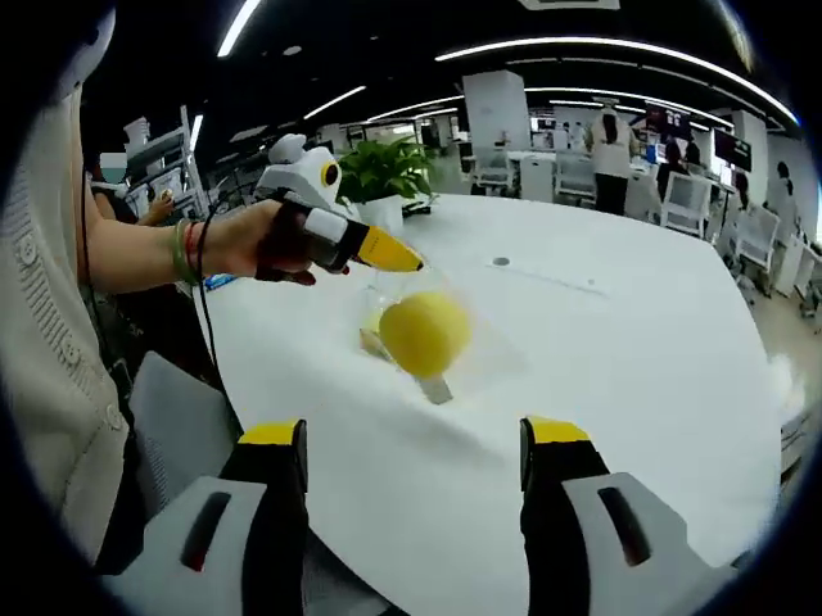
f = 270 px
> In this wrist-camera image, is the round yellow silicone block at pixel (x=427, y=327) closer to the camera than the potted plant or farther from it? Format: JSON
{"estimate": "closer"}
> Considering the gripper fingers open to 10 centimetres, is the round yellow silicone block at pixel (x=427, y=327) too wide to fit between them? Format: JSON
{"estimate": false}
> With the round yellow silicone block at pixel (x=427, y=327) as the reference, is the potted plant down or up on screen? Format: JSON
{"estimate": "up"}
